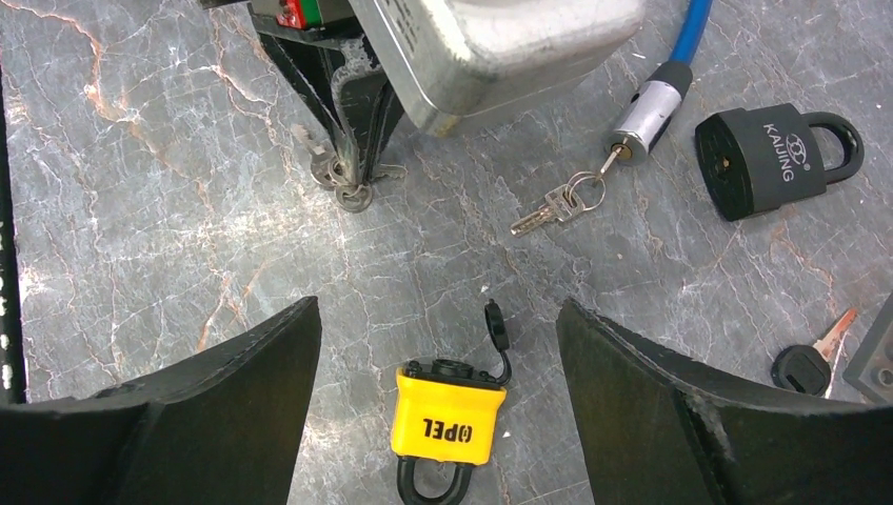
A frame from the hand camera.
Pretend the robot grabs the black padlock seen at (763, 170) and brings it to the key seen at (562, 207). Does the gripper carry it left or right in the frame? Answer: left
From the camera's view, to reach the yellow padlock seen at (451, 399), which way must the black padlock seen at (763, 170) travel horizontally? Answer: left
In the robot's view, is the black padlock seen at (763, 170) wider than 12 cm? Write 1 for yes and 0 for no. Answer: 0
